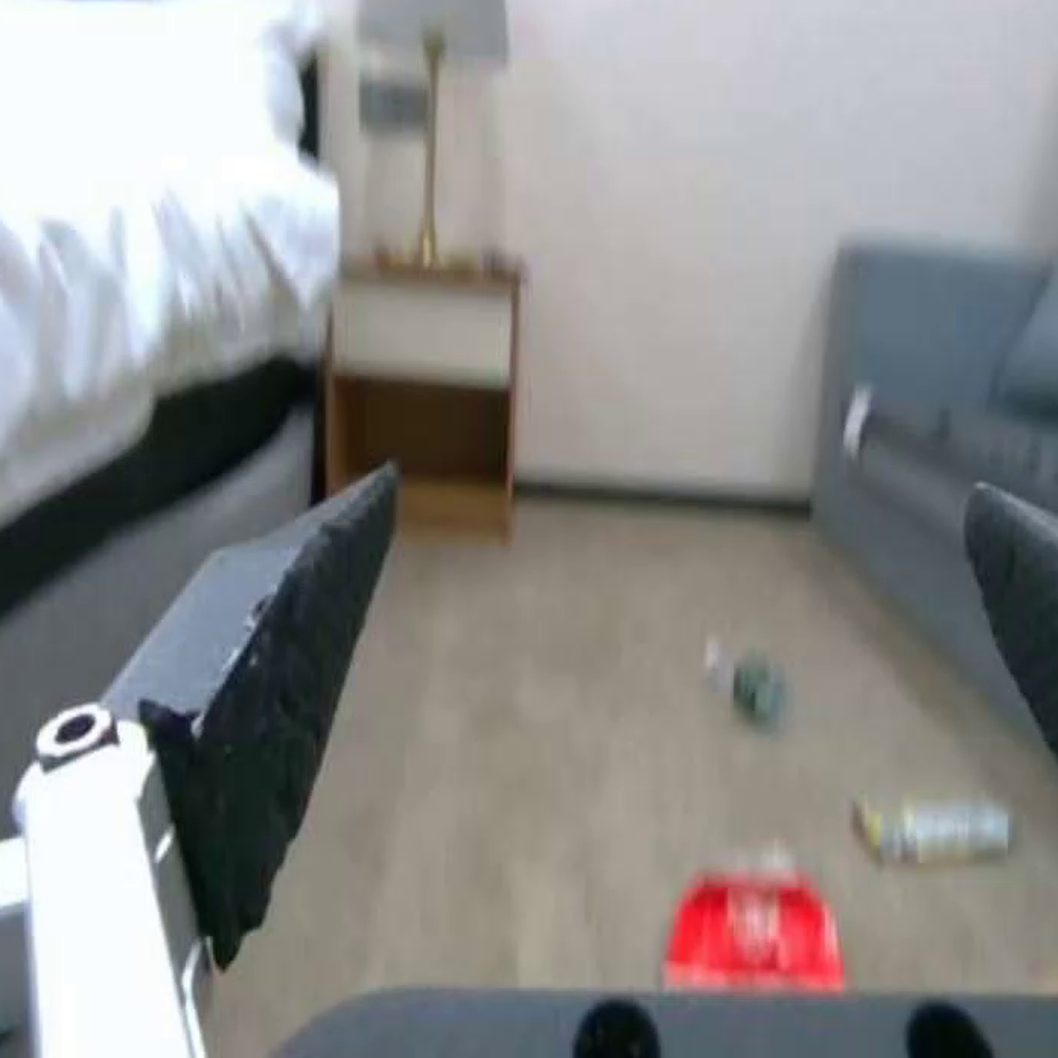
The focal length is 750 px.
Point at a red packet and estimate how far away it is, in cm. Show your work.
Position in the image: (754, 936)
Edge pixels: (671, 924), (836, 930)
Span in the image = √((836 - 671)² + (930 - 924)²) = 165 px
True span ≈ 15.2 cm
Depth = focal length × true span / span in the image = 750 × 15.2 / 165 = 69.1 cm
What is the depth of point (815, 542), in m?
1.910
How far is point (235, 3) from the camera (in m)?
1.502
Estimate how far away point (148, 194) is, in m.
0.818
